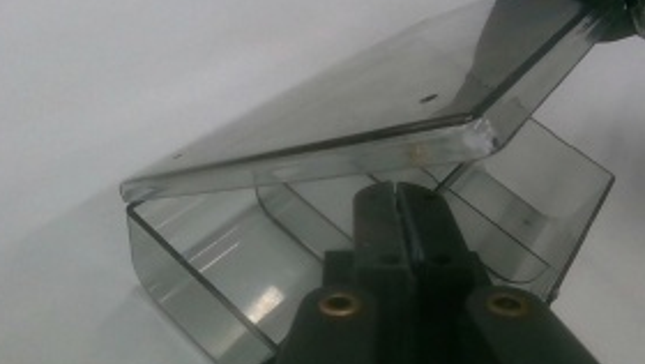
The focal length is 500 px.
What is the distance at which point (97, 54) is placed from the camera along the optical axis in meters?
0.26

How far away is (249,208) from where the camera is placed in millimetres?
221

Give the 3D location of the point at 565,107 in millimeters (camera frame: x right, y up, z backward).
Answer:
(176, 54, -355)

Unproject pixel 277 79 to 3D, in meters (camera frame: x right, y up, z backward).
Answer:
(-0.025, 0.058, -0.289)

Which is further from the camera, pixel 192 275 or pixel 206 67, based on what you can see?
pixel 206 67

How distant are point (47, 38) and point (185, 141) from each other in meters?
0.10

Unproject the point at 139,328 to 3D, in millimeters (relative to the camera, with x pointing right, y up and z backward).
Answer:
(-65, -52, -178)

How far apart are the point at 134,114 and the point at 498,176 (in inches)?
7.61

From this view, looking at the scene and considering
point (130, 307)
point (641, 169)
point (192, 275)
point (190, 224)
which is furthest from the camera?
point (641, 169)

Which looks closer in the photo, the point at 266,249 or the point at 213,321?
the point at 213,321

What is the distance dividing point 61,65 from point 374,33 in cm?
19.7

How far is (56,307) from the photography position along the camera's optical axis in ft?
0.58

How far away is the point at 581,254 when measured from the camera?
260 millimetres

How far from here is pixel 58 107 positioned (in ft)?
0.77

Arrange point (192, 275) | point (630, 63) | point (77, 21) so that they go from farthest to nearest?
point (630, 63)
point (77, 21)
point (192, 275)

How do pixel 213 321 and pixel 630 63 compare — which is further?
pixel 630 63

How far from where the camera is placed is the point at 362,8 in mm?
369

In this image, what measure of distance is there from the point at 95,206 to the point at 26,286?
0.04 m

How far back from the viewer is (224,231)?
0.694 ft

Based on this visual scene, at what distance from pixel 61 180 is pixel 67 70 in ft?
0.23

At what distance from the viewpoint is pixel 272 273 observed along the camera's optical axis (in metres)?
0.21

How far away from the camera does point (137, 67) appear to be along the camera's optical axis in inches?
10.42

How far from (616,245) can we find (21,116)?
30.7 cm
